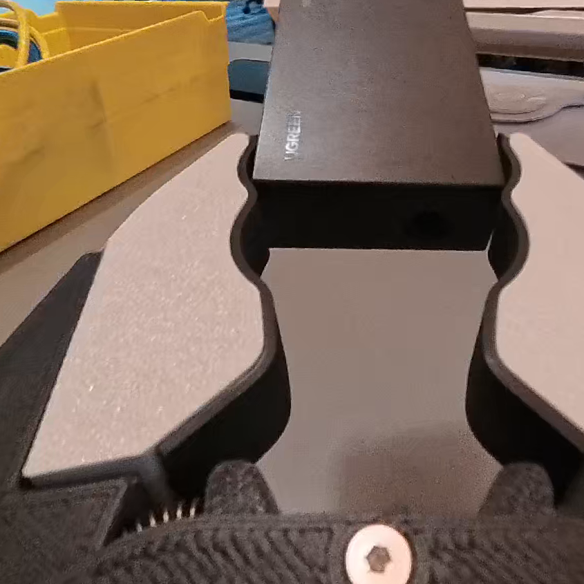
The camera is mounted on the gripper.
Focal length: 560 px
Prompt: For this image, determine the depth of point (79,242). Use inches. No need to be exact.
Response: 14in.

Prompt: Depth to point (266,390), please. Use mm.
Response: 78mm.

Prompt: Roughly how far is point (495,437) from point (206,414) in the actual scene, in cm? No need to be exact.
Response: 4cm.

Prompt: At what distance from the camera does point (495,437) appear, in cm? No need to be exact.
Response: 8cm.

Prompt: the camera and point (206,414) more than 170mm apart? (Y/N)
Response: N.

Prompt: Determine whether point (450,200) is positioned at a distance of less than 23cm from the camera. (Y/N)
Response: Y.

